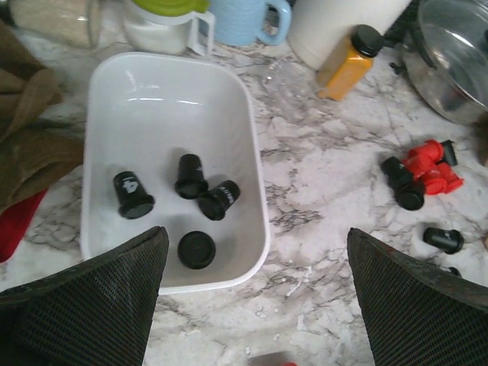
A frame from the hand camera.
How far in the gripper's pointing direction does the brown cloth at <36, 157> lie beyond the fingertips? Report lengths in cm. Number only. 11.9
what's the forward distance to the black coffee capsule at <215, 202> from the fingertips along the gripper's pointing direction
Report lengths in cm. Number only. 12.3
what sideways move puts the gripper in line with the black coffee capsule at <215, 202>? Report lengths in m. left 0.039
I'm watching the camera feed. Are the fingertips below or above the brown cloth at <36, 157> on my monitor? below
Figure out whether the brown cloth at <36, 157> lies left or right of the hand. left
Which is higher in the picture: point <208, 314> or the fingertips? the fingertips
